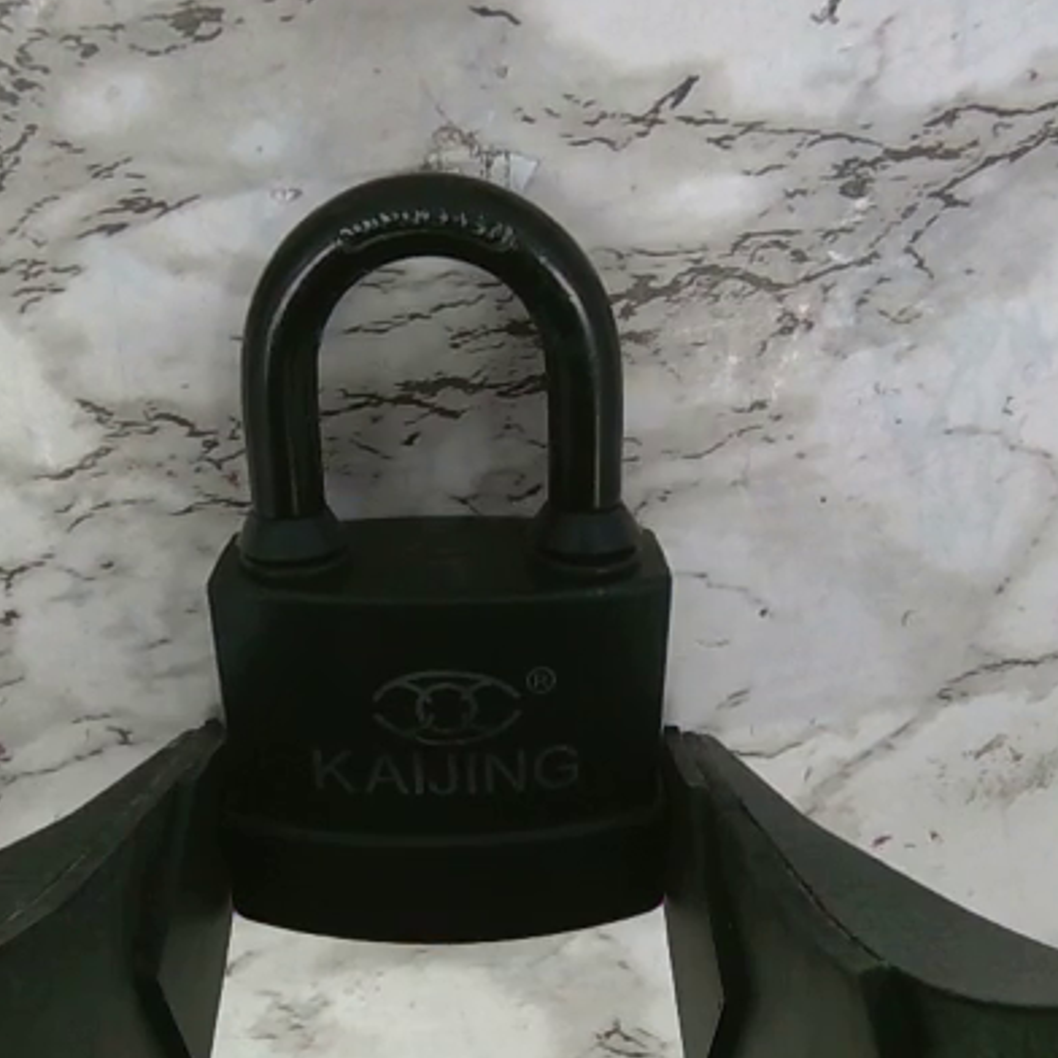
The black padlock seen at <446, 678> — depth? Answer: The range from the camera to the black padlock seen at <446, 678> is 12 centimetres.
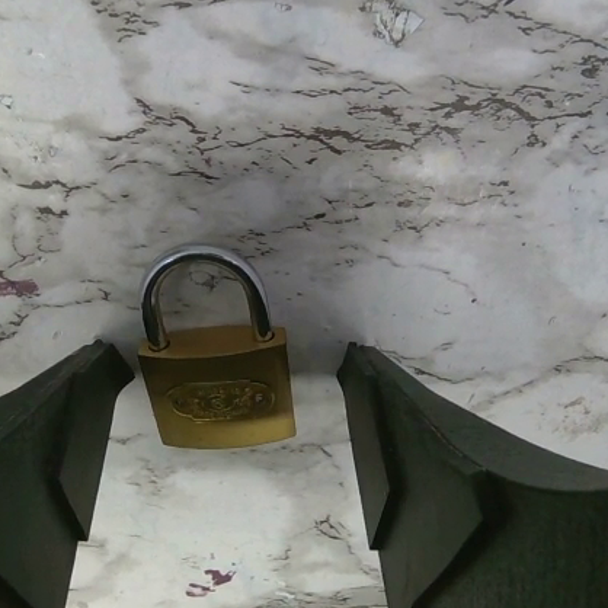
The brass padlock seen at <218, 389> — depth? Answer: The range from the camera to the brass padlock seen at <218, 389> is 15 centimetres.
